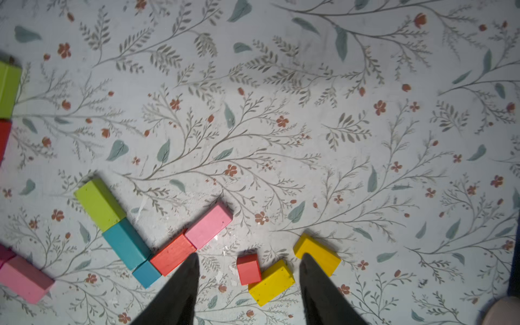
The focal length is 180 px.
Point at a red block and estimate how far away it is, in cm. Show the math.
Position in the image: (248, 265)
Edges: (238, 271), (259, 267)
Apparent span = sqrt((259 - 238)^2 + (271 - 267)^2) = 21 px
True span: about 2.9 cm
Depth = focal length * true span / apparent span = 180 * 2.9 / 21 = 24.9 cm
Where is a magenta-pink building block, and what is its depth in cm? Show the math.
Position in the image: (217, 218)
Edges: (190, 241), (228, 209)
Apparent span = sqrt((228 - 190)^2 + (241 - 209)^2) = 50 px
True span: about 6.4 cm
Depth = focal length * true span / apparent span = 180 * 6.4 / 50 = 23.0 cm
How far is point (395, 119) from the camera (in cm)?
24.2
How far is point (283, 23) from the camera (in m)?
0.223
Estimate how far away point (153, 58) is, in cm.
22.5
